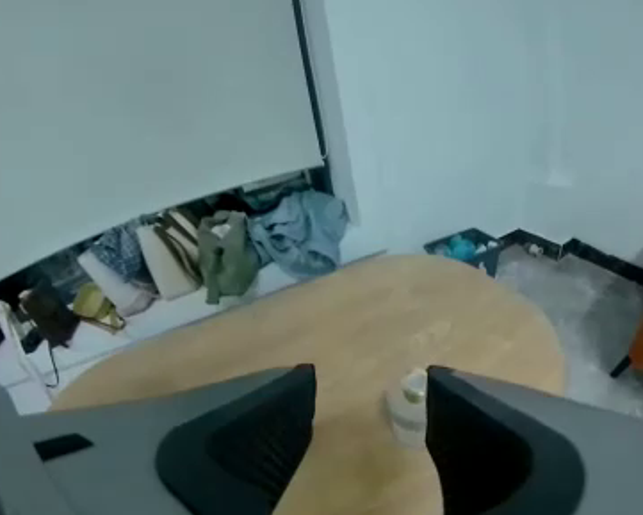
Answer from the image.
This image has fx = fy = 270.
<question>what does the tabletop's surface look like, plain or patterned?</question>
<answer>It's a mostly plain, light wood-tone surface.</answer>
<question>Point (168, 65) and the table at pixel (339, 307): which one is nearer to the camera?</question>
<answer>The table at pixel (339, 307).</answer>
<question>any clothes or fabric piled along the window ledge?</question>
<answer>Yes, a row of them.</answer>
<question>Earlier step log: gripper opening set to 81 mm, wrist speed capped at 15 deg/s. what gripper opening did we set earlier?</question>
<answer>The gripper opening was set to 81 mm.</answer>
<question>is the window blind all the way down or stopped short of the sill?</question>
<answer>It's mostly lowered but stops short of the sill, leaving a gap at the bottom.</answer>
